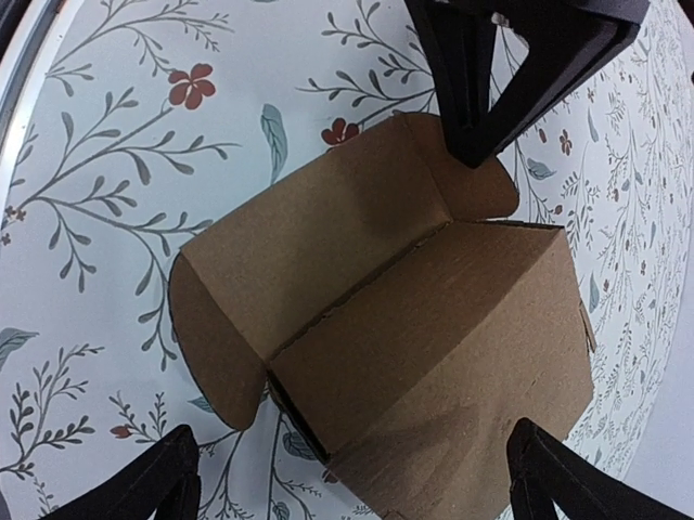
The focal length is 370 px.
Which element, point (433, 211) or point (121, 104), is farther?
point (433, 211)

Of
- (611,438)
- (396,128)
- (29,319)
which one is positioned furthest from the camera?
(611,438)

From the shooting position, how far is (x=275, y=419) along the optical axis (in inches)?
5.66

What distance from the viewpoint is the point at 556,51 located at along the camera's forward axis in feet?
0.232

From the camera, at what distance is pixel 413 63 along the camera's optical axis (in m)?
0.156

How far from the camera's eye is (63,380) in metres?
0.105

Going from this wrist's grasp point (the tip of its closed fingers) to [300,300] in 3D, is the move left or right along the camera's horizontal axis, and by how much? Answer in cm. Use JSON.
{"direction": "left", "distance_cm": 1.9}

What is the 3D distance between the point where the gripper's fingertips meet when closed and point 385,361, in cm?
2.7

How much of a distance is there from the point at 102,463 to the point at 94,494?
8.3cm

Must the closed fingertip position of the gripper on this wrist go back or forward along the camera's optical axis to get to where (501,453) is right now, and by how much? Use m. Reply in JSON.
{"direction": "forward", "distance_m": 0.020}

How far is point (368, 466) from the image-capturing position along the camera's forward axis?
0.088 meters

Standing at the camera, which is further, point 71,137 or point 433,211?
point 433,211

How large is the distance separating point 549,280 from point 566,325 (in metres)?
0.025

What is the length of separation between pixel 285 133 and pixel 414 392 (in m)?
0.102

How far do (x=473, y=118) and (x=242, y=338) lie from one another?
118 millimetres

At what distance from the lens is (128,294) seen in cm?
11.5

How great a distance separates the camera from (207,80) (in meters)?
0.119

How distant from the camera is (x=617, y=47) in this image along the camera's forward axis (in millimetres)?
77

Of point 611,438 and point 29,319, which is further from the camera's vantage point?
point 611,438

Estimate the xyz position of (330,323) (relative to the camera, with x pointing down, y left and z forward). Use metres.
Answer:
(0.025, 0.007, 0.139)

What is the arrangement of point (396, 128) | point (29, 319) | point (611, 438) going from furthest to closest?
point (611, 438) → point (396, 128) → point (29, 319)

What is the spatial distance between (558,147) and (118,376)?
27.1 cm

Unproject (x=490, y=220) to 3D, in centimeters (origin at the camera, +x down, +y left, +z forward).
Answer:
(-1.6, -6.0, 14.7)

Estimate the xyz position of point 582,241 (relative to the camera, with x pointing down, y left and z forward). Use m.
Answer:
(-0.012, -0.170, 0.232)

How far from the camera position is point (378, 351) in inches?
4.37

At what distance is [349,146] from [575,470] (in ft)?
0.438

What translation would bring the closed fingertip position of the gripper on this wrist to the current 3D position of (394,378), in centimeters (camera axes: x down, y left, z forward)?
(-2.0, -1.1, 0.4)
